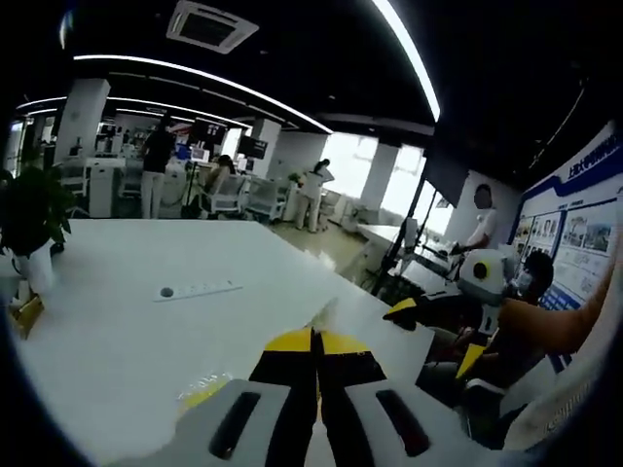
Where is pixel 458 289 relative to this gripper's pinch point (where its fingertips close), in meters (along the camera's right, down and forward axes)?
(0.211, 0.031, 0.115)

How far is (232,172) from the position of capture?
253.0cm

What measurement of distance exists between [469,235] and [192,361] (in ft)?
15.816

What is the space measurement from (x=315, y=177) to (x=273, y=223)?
125.4 cm

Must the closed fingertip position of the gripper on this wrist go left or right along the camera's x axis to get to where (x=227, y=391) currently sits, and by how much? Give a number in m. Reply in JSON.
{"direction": "left", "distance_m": 0.026}

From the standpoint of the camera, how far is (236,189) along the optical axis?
2.624 metres

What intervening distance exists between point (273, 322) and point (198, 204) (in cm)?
272.8

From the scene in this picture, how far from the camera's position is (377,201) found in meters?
4.964

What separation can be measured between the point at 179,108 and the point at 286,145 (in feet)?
13.072

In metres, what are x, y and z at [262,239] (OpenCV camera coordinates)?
(-0.276, 0.032, 1.043)

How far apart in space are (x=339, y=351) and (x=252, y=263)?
2.490 ft

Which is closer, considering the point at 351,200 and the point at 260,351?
the point at 260,351

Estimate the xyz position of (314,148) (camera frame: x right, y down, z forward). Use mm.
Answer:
(-25, -2607, 5936)

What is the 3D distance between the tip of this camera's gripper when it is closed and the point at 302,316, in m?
0.488

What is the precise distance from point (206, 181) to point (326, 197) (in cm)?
296.8

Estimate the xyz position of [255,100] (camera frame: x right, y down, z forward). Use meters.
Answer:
(-1.641, -3.625, 4.604)

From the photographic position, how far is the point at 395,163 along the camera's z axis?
15.313 feet

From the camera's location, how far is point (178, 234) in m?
0.771

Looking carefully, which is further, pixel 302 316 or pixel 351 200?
pixel 351 200

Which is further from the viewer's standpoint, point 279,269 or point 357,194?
point 357,194

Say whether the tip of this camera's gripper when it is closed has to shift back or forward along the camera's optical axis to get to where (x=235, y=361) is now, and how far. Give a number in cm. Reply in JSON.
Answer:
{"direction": "forward", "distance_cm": 22.2}

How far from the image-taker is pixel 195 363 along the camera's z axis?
298 millimetres

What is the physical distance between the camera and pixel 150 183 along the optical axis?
1.954m

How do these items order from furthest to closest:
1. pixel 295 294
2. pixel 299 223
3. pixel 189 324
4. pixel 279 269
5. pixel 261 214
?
1. pixel 299 223
2. pixel 261 214
3. pixel 279 269
4. pixel 295 294
5. pixel 189 324

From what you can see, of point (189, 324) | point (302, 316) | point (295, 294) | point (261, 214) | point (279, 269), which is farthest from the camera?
point (261, 214)

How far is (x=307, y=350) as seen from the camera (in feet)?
0.256

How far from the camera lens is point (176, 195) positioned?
2525mm
